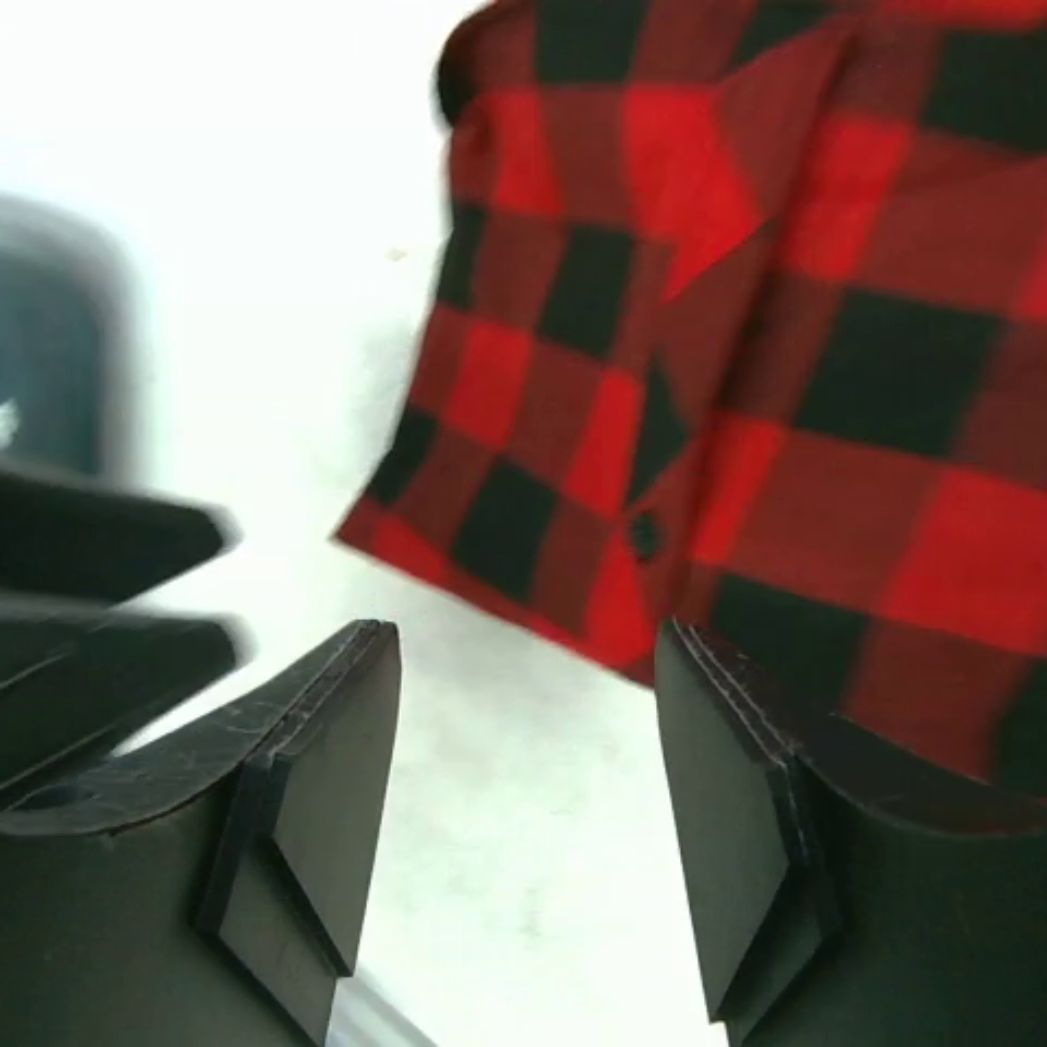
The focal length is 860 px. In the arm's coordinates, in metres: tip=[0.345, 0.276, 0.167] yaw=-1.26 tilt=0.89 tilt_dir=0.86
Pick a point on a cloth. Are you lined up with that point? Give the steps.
Cloth: at (825, 358)
Spot straight below the gripper: (715, 547)
Offset right in the picture: about 0.023 m
Offset up in the picture: about 0.050 m
Picture right, in the arm's axes = (cos(yaw), sin(yaw)) = (cos(-1.26), sin(-1.26)) = (0.306, -0.952)
Picture up, in the arm's axes = (-sin(yaw), cos(yaw)) = (0.952, 0.306)
Move = offset right * picture right + offset up * picture up = 0.023 * (0.306, -0.952) + 0.050 * (0.952, 0.306) = (0.055, -0.007) m
New position = tip + move = (0.345, 0.276) + (0.055, -0.007) = (0.400, 0.269) m
Distance to move = sqrt(0.055^2 + (-0.007)^2) = 0.055 m
Lined up (within 0.02 m)? 0.055 >= 0.02, so no
